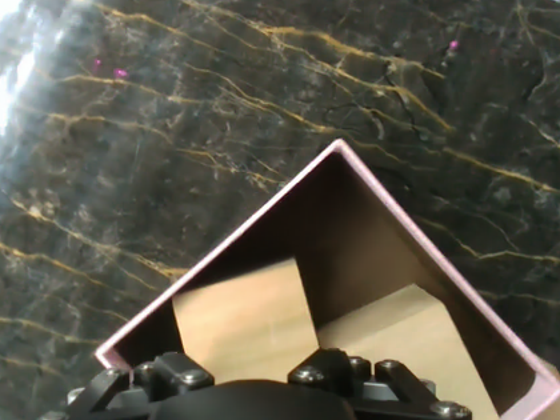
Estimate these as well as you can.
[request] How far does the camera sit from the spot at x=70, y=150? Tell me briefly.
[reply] The spot at x=70, y=150 appears at a camera distance of 0.338 m.
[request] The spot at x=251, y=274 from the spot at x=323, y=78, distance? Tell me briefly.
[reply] The distance from the spot at x=251, y=274 to the spot at x=323, y=78 is 0.125 m.
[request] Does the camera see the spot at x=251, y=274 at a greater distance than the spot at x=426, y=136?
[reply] No
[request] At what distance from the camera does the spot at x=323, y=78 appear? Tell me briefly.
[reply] The spot at x=323, y=78 appears at a camera distance of 0.337 m.
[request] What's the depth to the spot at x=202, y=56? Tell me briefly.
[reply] The spot at x=202, y=56 has a depth from the camera of 0.336 m.
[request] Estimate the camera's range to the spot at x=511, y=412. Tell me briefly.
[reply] The spot at x=511, y=412 sits 0.281 m from the camera.
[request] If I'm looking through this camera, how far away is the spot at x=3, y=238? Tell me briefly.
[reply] In this image, the depth of the spot at x=3, y=238 is roughly 0.339 m.
